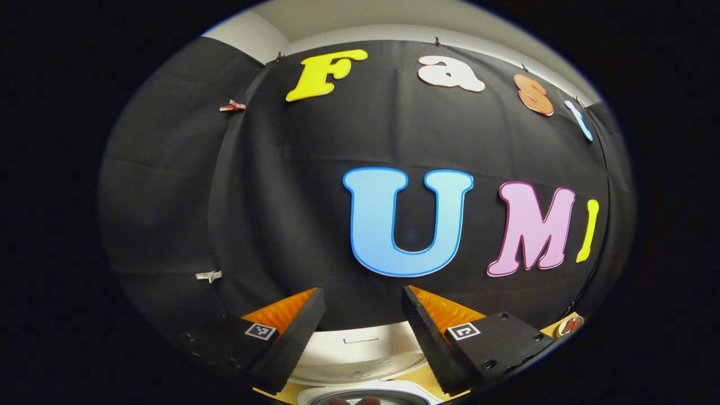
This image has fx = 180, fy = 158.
depth reading for the surface at x=451, y=214 - 388 mm
the surface at x=389, y=226 depth from viewpoint - 418 mm
the surface at x=359, y=130 depth estimate - 439 mm
